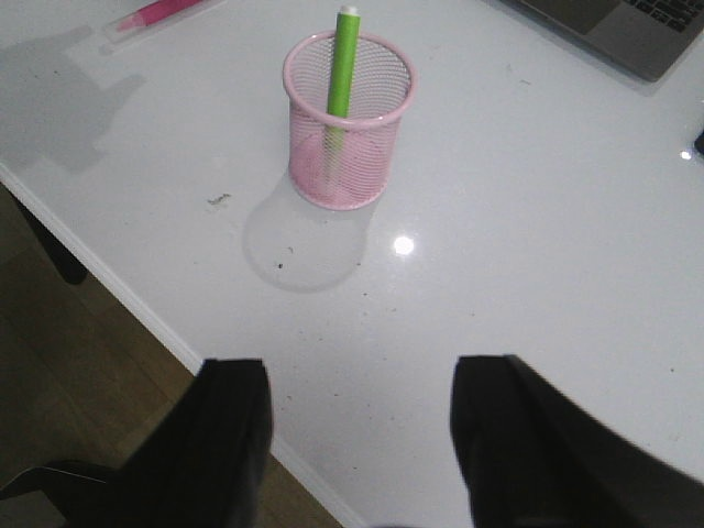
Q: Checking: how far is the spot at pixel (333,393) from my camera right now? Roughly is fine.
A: Depth: 351 millimeters.
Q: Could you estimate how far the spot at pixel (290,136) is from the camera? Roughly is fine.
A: The spot at pixel (290,136) sits about 389 millimeters away.
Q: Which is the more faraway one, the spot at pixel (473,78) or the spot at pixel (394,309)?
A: That's the spot at pixel (473,78).
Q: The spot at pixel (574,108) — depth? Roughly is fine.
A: Estimated at 503 millimeters.
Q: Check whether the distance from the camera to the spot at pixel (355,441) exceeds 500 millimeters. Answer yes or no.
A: No
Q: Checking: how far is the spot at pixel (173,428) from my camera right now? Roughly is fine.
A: Depth: 90 millimeters.
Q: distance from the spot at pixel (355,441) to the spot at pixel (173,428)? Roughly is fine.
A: Around 264 millimeters.
